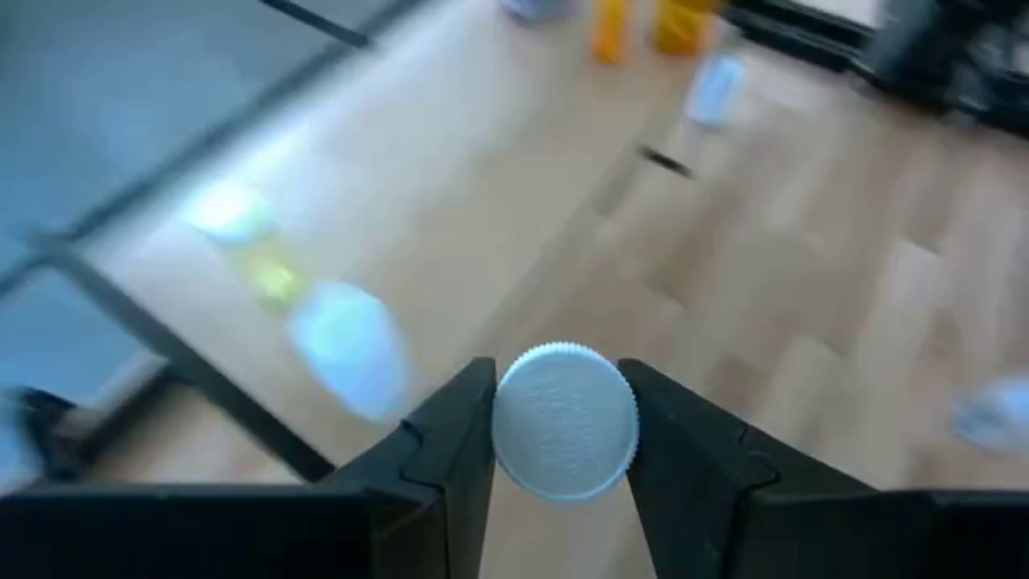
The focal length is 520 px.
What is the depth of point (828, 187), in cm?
49.4
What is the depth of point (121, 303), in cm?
21.9
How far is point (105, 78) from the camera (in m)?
1.950
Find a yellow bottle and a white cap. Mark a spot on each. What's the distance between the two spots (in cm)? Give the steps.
Yellow bottle: at (677, 37), depth: about 35.2 cm
White cap: at (566, 420), depth: about 9.0 cm
Gap across the image: about 22.1 cm
Depth gap = 35.2 - 9.0 = 26.2 cm
Straight-line distance = sqrt(gap across the image^2 + depth gap^2) = sqrt(22.1^2 + 26.2^2) = 34.3 cm
